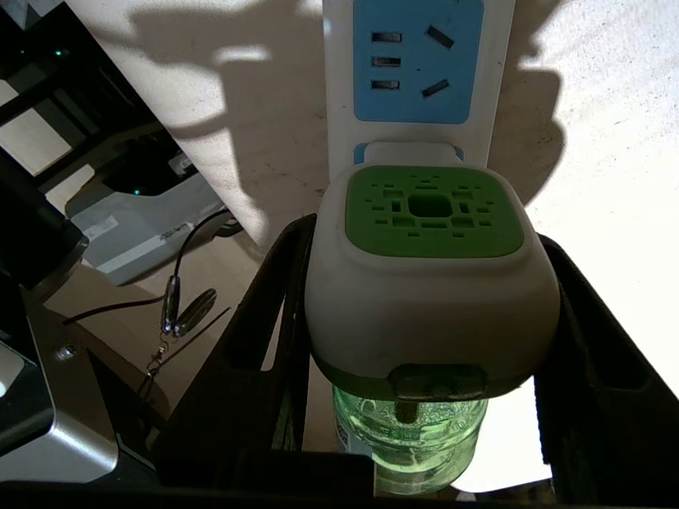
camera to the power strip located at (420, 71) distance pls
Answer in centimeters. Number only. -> 13.1
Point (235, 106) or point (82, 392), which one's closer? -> point (235, 106)
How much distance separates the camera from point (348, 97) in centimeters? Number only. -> 13.8
